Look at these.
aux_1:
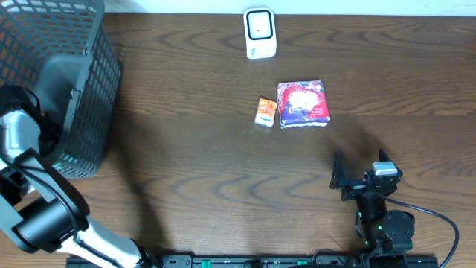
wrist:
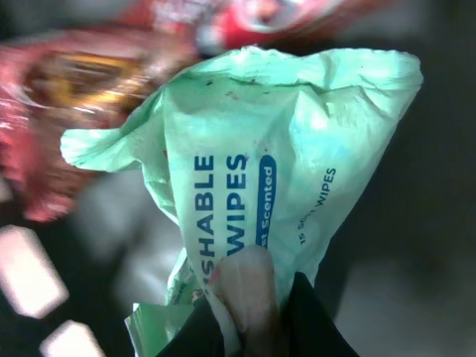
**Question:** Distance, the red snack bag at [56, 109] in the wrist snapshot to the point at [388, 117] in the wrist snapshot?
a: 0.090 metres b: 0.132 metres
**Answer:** a

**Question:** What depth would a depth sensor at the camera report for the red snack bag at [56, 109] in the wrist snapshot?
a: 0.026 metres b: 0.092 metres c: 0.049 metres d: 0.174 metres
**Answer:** b

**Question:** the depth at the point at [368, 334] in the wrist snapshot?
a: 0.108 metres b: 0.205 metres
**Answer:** a

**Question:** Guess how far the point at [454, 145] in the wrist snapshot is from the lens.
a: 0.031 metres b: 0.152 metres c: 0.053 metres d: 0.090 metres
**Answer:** d

